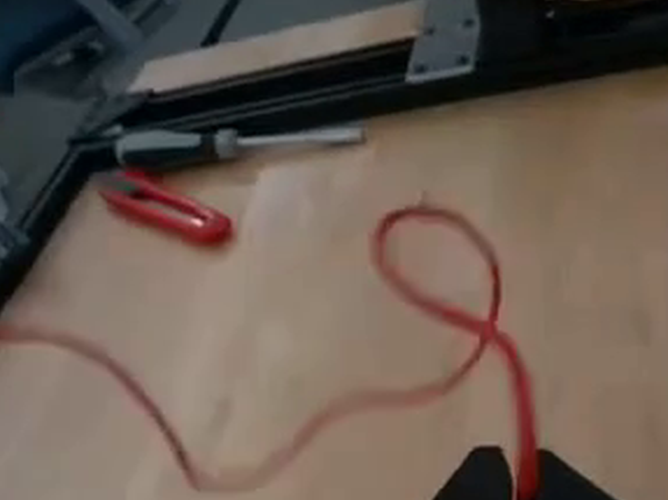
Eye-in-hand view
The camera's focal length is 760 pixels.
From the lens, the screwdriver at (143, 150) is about 57 cm away.
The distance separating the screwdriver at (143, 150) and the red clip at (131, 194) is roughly 4 cm.
